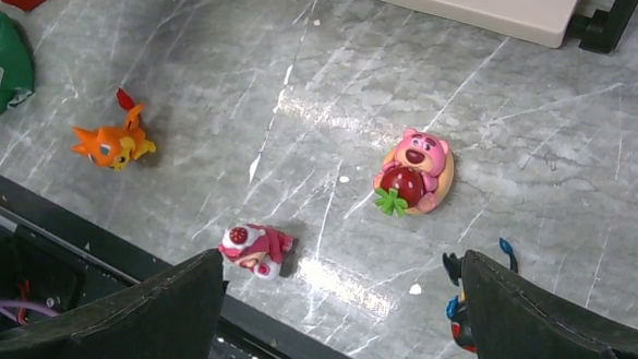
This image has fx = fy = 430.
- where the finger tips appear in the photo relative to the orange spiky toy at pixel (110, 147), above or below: below
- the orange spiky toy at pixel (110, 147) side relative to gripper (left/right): left
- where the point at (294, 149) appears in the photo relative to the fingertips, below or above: above
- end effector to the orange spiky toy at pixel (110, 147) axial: 197mm
